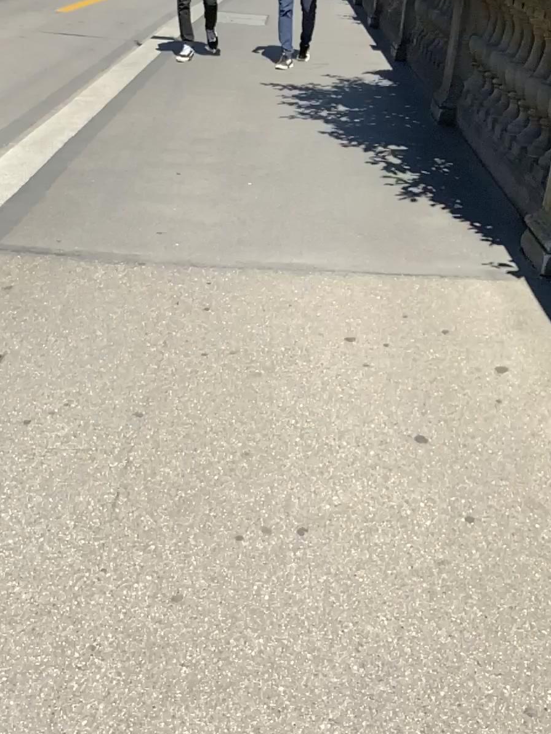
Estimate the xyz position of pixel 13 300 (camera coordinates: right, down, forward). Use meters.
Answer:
(-0.91, -0.23, 3.41)

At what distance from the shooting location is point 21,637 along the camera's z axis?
6.19 ft

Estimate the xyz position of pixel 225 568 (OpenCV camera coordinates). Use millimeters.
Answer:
(-108, 434, 2119)

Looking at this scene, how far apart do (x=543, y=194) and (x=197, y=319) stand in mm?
1760

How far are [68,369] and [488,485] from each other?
1.28m

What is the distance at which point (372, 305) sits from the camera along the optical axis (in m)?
3.57

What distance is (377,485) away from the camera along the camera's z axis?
2467 mm

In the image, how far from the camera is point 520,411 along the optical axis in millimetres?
2889

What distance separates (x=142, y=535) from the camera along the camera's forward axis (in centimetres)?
221

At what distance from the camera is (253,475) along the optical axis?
97.0 inches

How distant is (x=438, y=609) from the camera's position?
2.03 meters

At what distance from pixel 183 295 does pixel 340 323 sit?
1.91 feet

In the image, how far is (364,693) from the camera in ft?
5.91

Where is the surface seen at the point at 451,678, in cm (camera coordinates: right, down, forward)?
(33, 59, 185)

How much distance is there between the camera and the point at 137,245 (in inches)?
156
